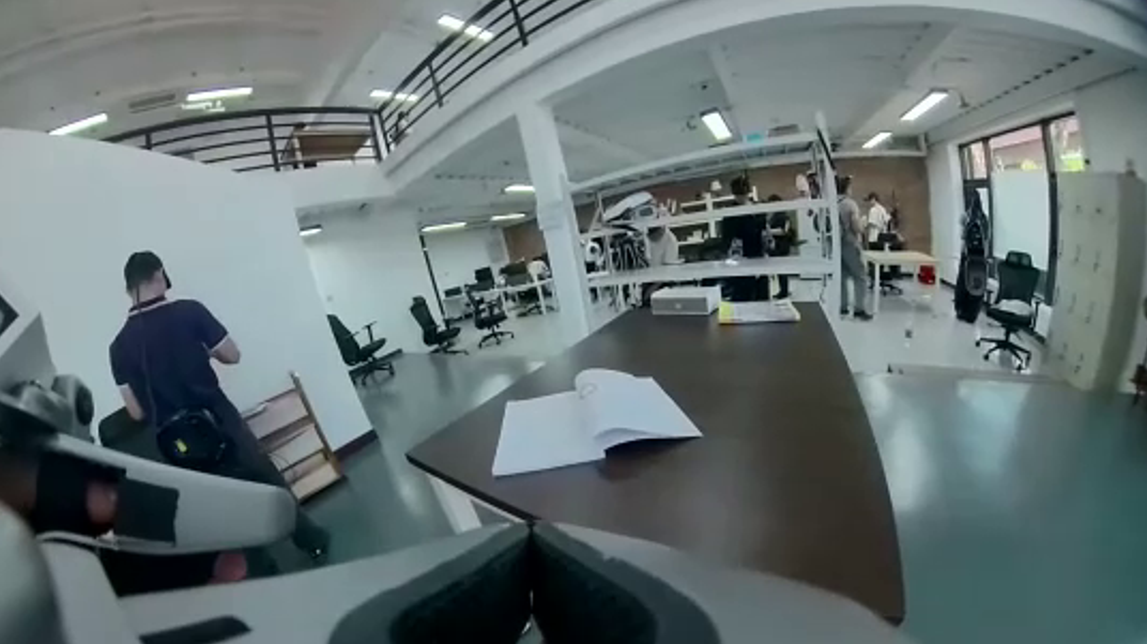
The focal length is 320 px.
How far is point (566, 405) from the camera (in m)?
0.683
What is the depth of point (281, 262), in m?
1.858
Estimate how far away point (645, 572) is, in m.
0.069
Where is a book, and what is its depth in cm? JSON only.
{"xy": [610, 407], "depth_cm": 55.2}
